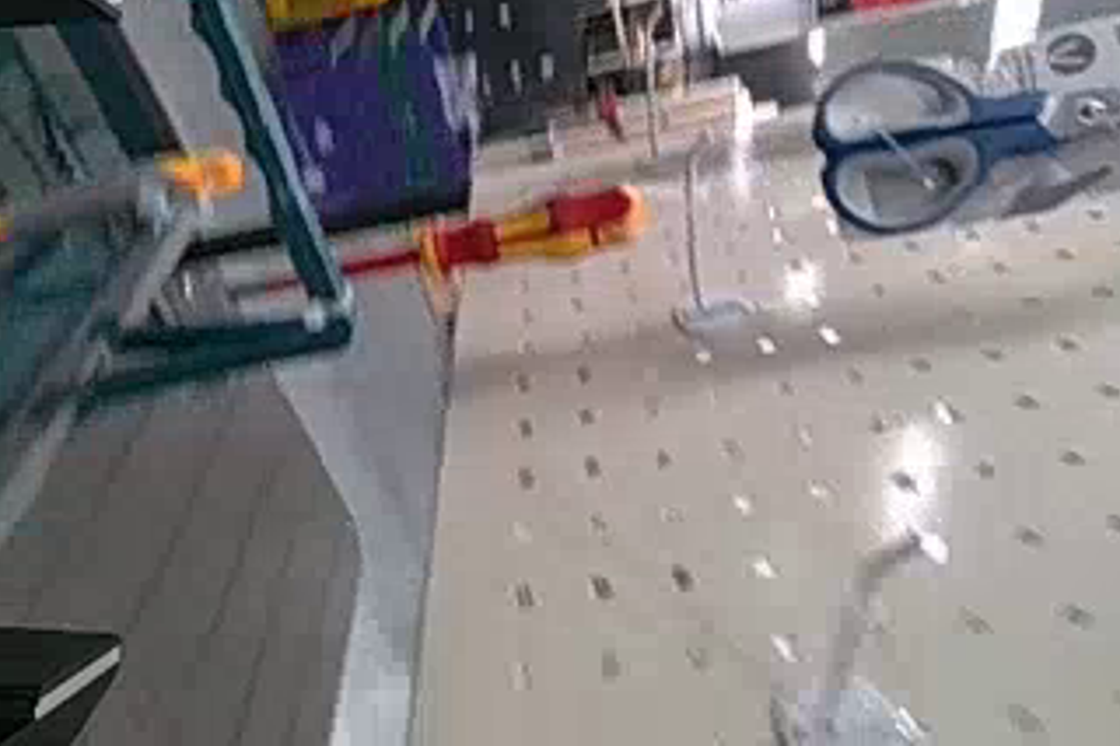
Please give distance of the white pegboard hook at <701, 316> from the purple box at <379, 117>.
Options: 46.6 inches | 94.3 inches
94.3 inches
